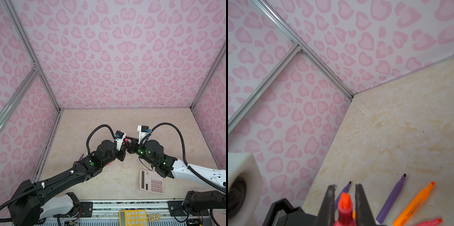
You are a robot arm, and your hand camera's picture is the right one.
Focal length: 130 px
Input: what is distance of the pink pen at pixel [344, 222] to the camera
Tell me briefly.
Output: 7.4 cm or so.
